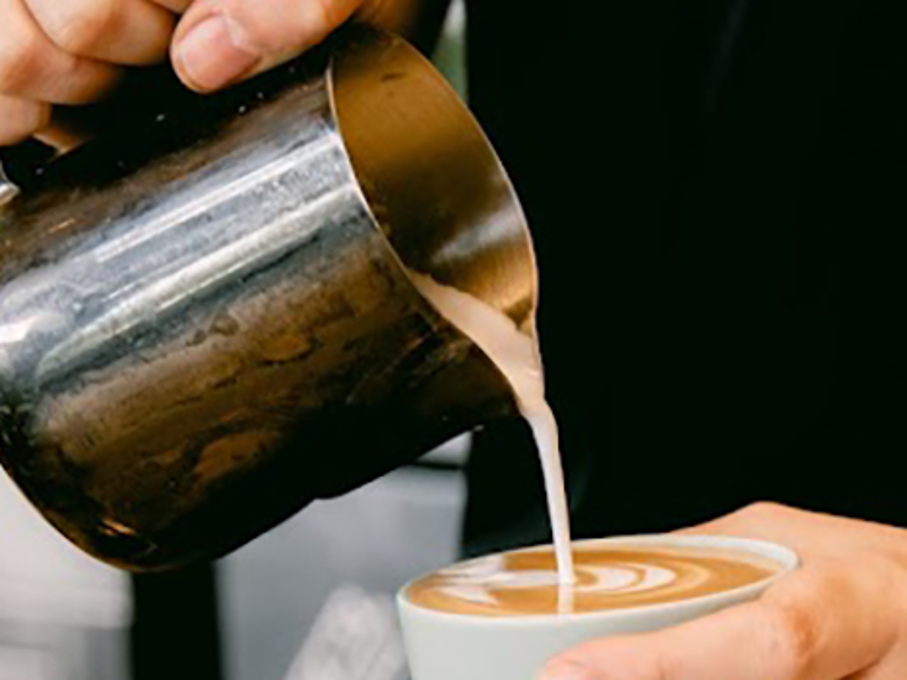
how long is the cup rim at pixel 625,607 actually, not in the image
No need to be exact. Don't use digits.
nine centimetres

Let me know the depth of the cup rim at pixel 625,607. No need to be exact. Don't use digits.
ninety centimetres

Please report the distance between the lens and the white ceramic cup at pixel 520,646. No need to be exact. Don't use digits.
eighty-nine centimetres

